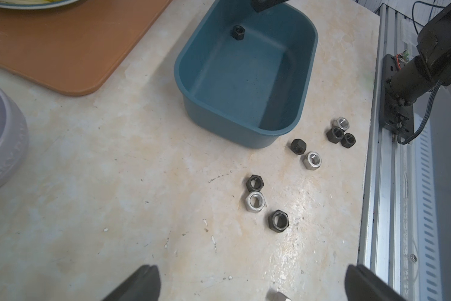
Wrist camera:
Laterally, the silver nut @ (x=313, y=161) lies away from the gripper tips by 4 inches to the right.
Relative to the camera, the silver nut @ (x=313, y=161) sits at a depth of 12 inches.
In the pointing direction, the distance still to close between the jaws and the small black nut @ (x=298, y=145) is 8 inches.
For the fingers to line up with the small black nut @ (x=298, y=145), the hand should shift 3 inches to the right.
